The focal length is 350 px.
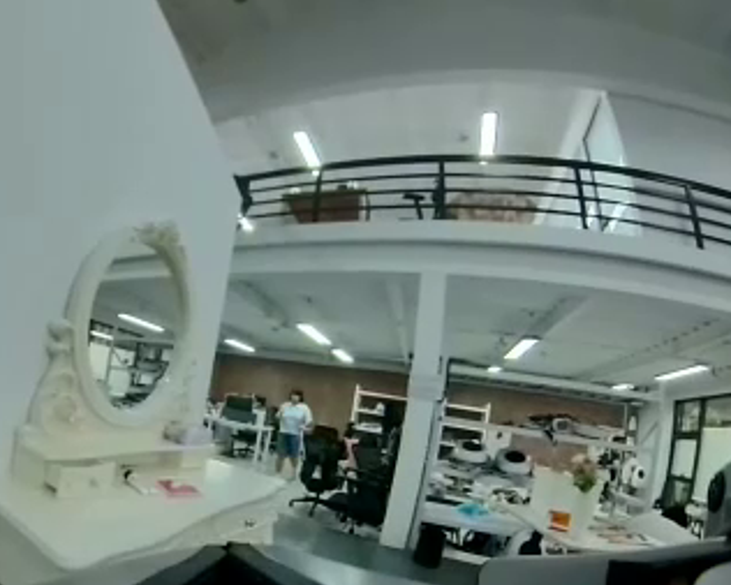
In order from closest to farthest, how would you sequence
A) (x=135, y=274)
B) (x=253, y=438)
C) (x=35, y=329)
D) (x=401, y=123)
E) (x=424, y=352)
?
(x=35, y=329)
(x=135, y=274)
(x=424, y=352)
(x=401, y=123)
(x=253, y=438)

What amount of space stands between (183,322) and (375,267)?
234.6 centimetres

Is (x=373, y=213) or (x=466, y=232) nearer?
(x=466, y=232)

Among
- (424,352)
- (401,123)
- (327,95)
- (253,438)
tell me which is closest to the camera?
(424,352)

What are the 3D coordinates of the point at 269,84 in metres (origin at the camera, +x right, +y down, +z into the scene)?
(-1.050, -2.766, 4.337)

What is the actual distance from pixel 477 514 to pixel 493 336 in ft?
8.077

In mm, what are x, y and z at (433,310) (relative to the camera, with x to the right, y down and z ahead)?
(584, 151, 3175)

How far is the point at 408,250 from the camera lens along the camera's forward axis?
3.383 meters

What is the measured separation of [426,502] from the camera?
3.009 meters

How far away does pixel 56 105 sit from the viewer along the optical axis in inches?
26.68

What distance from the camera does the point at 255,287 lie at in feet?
14.718

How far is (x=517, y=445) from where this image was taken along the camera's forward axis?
3.252 metres

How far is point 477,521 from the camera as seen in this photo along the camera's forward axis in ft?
9.462

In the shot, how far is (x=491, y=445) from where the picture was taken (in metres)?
3.254

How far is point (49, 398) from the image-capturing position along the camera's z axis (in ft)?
1.984

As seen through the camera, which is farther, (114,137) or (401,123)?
(401,123)

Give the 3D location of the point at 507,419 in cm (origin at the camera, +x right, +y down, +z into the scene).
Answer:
(245.8, 198.4, 584.5)

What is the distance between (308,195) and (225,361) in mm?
4130

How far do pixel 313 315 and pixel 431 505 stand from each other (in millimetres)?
3170

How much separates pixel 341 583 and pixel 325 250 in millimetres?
3522

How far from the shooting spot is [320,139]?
18.319ft

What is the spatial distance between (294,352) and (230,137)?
12.668 feet

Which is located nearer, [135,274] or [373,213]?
[135,274]
